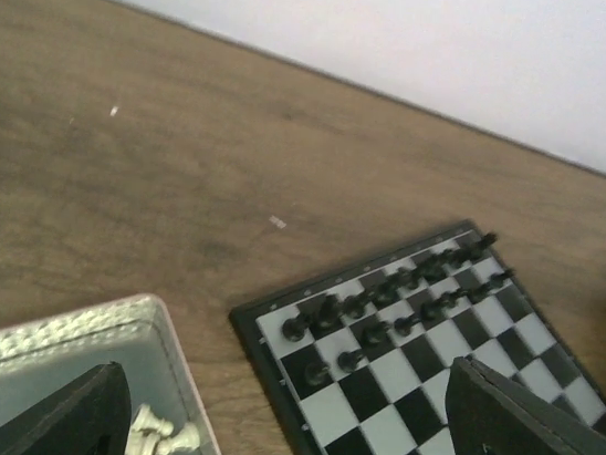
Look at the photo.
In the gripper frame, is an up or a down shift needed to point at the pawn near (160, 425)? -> Down.
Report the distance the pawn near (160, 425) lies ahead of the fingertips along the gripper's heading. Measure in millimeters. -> 115 millimeters.
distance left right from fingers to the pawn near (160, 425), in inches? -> 3.0 inches to the left.
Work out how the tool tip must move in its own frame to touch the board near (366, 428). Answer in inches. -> 2.1 inches to the right; 6.9 inches down; 5.5 inches forward.
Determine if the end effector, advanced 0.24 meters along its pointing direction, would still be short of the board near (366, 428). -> No.
